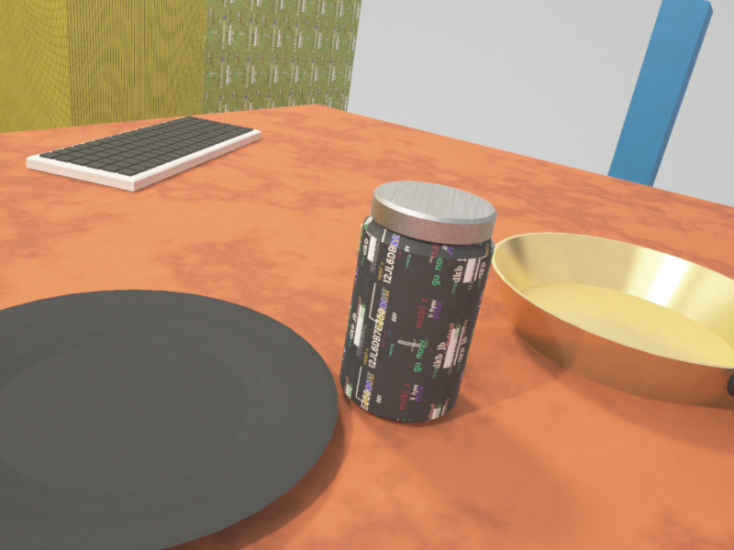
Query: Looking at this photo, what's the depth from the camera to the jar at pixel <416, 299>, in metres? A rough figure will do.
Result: 0.32 meters
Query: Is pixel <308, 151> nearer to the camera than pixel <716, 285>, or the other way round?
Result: Pixel <716, 285>
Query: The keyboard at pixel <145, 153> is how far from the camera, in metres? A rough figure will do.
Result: 0.74 meters
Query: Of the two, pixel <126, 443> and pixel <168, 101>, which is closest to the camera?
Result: Pixel <126, 443>
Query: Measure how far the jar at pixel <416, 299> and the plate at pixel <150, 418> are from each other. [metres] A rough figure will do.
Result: 0.15 meters
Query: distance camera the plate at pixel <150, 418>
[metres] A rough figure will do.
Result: 0.32 meters
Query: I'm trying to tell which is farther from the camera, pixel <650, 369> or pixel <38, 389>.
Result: Pixel <650, 369>
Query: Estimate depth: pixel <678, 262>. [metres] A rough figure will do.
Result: 0.58 meters
